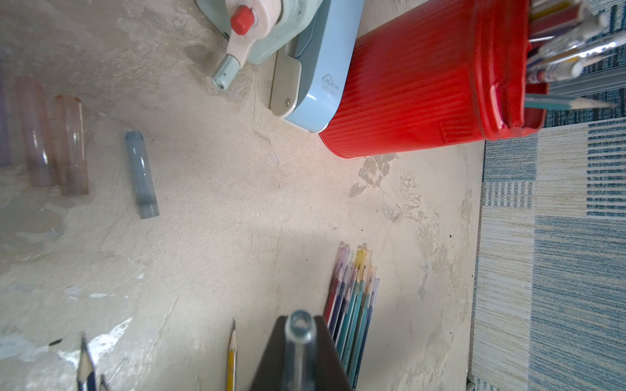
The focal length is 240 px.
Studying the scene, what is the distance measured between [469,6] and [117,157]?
210 mm

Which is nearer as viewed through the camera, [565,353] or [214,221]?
[214,221]

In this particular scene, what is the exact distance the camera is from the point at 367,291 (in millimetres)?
284

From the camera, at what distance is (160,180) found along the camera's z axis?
0.141m

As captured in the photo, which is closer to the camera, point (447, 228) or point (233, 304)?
point (233, 304)

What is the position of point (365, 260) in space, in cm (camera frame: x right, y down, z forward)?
(6.1, 7.2, 28.2)

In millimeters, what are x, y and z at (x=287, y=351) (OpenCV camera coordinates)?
(-8, 44, 71)

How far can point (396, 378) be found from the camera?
1.139 feet

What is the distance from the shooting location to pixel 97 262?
0.122 meters

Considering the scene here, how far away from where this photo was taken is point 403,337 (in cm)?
35.9

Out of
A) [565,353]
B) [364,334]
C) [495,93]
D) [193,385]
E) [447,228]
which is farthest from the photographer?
[565,353]

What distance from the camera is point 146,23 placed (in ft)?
0.441

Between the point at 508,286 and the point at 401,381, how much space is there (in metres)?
0.436

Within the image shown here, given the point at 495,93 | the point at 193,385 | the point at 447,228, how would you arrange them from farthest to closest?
the point at 447,228 → the point at 193,385 → the point at 495,93

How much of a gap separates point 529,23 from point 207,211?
19.9 centimetres

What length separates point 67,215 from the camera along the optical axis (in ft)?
0.374

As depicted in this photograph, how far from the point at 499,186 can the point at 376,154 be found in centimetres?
60.8

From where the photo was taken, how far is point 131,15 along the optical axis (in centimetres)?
13.0

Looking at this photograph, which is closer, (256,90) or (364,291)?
(256,90)

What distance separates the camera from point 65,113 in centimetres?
11.2

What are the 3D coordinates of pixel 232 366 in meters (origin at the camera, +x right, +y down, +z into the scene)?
(-0.060, 0.119, 0.173)

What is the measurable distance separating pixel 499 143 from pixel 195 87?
780 mm

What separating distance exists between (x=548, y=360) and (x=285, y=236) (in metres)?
0.708
